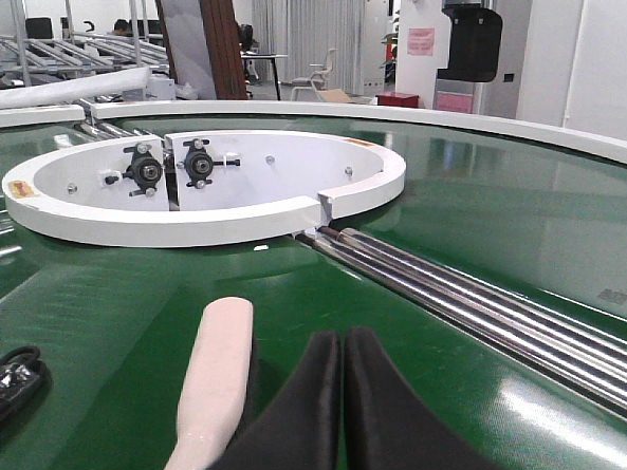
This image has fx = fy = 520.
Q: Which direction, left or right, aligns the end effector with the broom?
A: Left.
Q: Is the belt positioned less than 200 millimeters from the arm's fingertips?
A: No.
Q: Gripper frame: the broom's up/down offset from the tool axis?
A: Down by 119 millimeters.
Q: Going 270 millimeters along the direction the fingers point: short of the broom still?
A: No.
